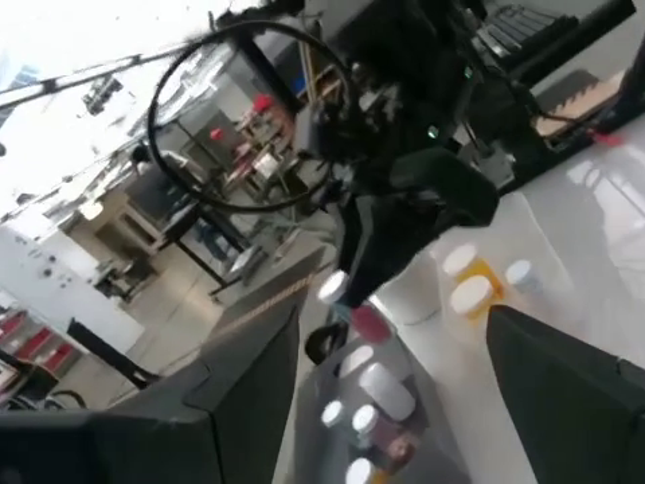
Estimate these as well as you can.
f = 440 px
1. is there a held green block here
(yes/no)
no
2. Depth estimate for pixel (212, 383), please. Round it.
Estimated at 7 cm.
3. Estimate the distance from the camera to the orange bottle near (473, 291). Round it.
I'd estimate 43 cm.
